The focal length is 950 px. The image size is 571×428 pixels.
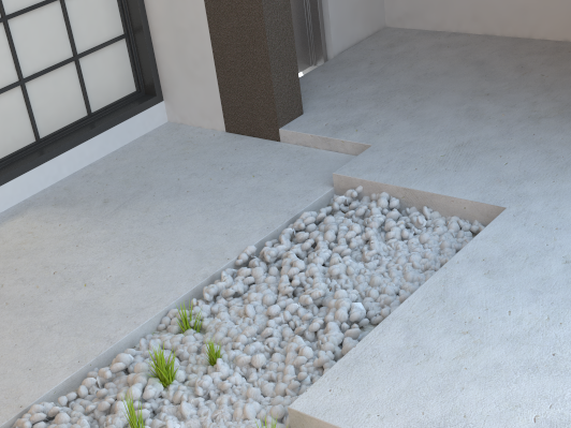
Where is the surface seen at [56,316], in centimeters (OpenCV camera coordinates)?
(-74, 33, 303)

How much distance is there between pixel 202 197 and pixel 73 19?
3.37 ft

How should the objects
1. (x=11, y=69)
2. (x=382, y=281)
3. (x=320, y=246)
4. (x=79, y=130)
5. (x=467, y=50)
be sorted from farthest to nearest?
1. (x=467, y=50)
2. (x=79, y=130)
3. (x=11, y=69)
4. (x=320, y=246)
5. (x=382, y=281)

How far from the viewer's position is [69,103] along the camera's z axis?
4130 millimetres

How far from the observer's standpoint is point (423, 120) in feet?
12.9

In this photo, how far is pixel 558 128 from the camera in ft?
12.1

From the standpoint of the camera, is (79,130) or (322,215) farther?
(79,130)

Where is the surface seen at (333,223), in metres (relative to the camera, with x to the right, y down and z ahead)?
(0.17, 0.04, 3.34)

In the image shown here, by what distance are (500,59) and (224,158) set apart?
1.39 meters

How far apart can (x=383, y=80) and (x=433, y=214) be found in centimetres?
120

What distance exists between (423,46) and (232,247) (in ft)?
6.31

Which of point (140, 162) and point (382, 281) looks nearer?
point (382, 281)

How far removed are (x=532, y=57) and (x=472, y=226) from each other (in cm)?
147

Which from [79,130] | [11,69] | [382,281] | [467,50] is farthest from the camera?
[467,50]

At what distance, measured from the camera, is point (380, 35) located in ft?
16.4

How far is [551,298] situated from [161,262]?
1315 millimetres

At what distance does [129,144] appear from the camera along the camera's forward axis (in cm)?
429

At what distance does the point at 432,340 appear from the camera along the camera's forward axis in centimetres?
257

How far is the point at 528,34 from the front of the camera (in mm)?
4654

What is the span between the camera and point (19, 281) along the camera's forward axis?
327 centimetres

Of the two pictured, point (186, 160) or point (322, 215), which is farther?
point (186, 160)

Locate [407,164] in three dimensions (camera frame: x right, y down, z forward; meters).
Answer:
(0.45, -0.18, 3.58)

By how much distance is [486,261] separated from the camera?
9.51ft
